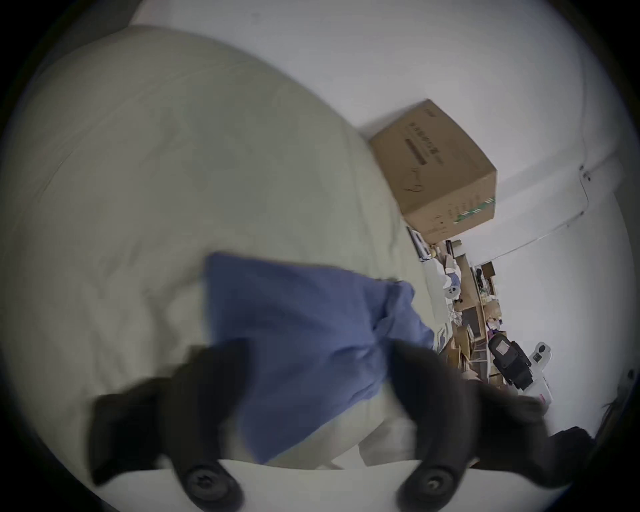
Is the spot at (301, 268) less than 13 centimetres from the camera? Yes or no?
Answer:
no
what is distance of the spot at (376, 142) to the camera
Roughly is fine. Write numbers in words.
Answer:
ninety-nine centimetres
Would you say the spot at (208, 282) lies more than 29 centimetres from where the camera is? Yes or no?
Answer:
no
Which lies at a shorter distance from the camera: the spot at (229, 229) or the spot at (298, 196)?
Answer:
the spot at (229, 229)
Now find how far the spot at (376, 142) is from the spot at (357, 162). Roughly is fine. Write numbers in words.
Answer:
fifty-nine centimetres
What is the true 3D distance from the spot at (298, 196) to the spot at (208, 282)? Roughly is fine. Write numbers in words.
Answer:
nineteen centimetres
